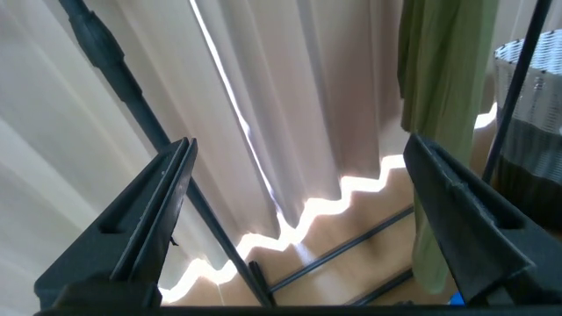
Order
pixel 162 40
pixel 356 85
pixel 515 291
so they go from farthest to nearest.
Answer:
pixel 356 85, pixel 162 40, pixel 515 291

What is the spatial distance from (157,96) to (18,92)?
198 mm

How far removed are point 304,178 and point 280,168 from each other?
0.094 m

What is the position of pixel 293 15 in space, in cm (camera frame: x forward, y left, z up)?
(53.4, -3.0, 26.4)

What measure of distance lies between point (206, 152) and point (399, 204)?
0.641 metres

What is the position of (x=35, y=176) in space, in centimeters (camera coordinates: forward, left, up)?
(51.6, 43.9, -3.7)

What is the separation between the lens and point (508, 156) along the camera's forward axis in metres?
0.787

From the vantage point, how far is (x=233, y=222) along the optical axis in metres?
0.773

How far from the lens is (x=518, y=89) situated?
635 millimetres

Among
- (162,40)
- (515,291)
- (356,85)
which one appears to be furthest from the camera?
(356,85)

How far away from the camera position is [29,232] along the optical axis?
572 mm

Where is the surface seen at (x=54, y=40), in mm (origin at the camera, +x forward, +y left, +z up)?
(415, 326, 169)

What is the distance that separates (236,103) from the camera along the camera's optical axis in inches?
22.73

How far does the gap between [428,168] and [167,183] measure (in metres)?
0.124

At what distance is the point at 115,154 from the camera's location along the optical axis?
539 mm

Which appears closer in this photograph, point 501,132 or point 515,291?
point 515,291

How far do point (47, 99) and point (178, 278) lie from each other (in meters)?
0.588

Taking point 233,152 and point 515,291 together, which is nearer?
point 515,291

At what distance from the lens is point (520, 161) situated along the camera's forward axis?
0.761 metres

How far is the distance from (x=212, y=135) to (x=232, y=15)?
0.233 metres

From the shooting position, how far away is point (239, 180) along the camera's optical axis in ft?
2.263

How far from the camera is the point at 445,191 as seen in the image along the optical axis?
0.123m
